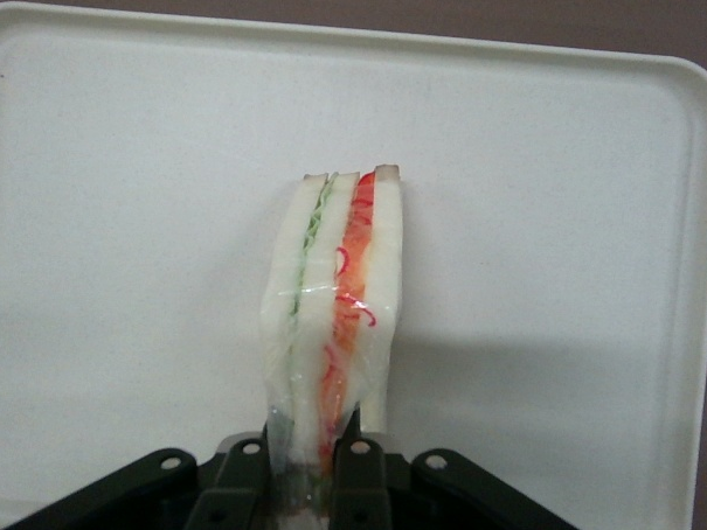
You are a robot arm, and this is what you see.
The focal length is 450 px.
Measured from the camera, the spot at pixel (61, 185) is 9.0 in away.
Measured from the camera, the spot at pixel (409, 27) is 9.0 in away.
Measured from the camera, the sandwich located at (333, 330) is 5.4 in away.
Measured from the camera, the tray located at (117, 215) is 9.0 in away.
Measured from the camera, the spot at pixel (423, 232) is 9.0 in away.
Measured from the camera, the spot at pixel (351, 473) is 4.2 in away.
